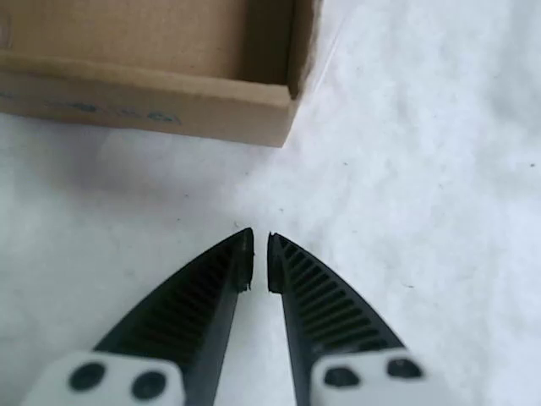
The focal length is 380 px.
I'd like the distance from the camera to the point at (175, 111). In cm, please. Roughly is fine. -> Around 12 cm.
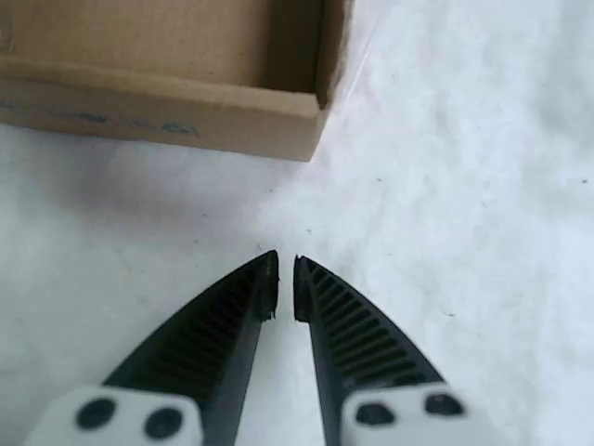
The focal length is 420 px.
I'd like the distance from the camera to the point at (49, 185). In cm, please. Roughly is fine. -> Around 16 cm.
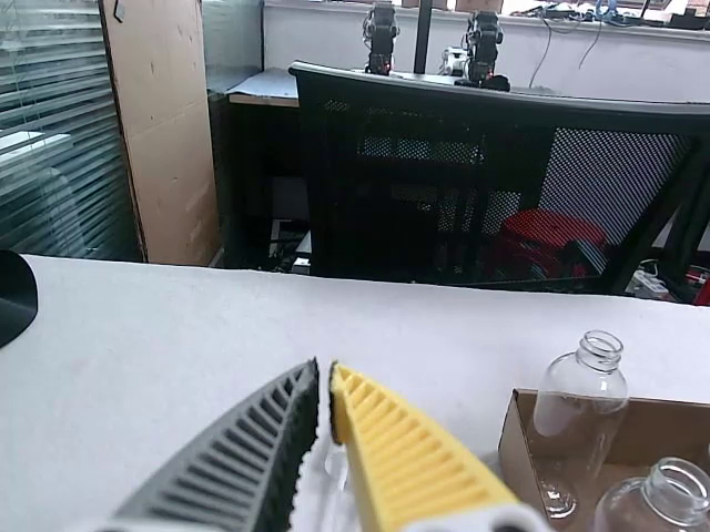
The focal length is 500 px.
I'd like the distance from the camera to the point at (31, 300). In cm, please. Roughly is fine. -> Around 49 cm.
